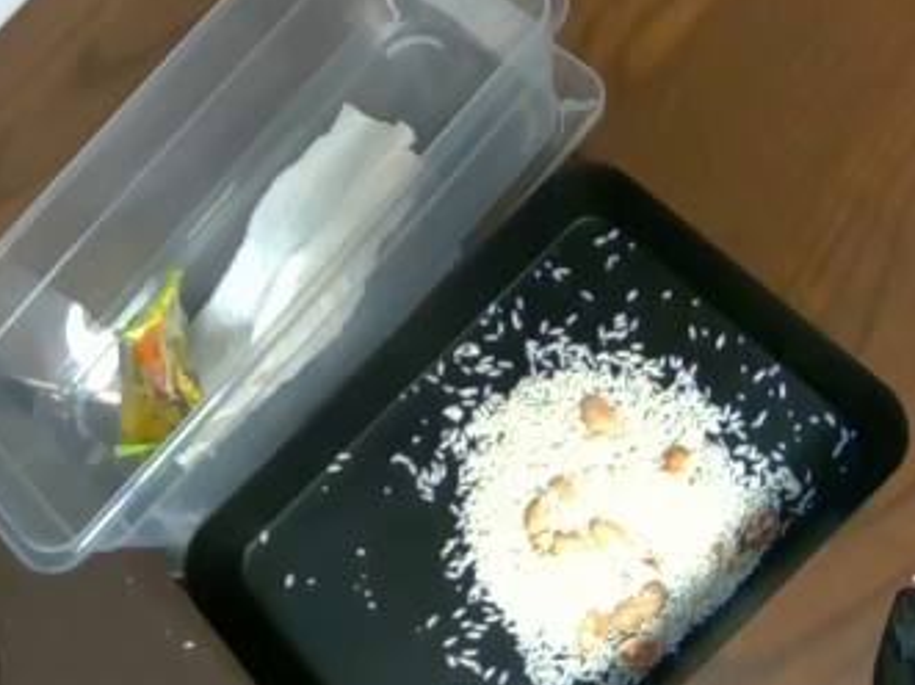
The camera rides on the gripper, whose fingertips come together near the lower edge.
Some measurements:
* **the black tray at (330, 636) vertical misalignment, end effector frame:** Down 22.6 centimeters
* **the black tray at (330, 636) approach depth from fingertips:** 24.7 centimeters
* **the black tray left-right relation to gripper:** Left
